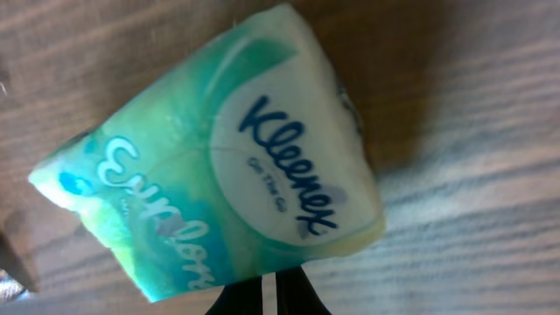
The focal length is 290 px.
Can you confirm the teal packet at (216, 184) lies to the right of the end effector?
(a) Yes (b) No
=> (b) No
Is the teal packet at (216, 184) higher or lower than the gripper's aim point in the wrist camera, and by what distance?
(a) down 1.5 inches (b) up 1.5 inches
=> (b) up 1.5 inches
